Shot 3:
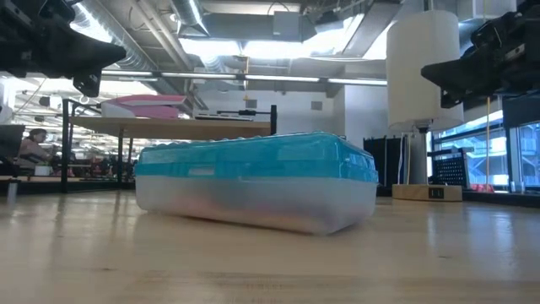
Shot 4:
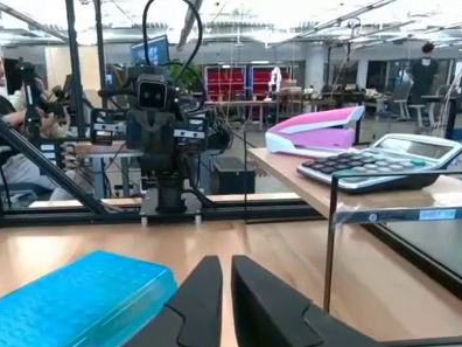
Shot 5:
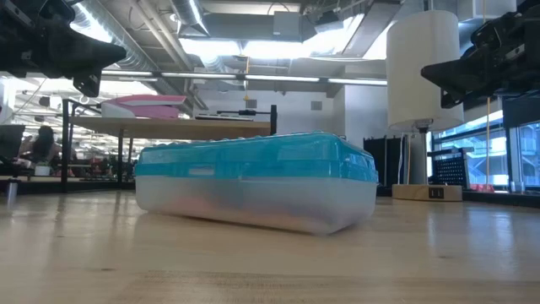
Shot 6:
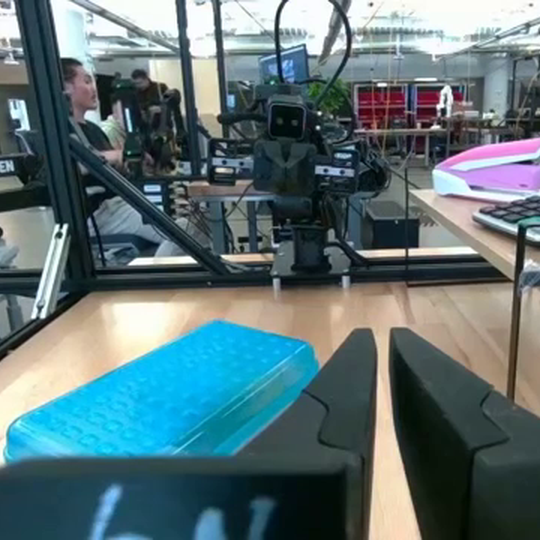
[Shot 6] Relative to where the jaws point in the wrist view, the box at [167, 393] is 16 cm down.
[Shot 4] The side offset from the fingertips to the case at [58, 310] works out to 14 cm to the left.
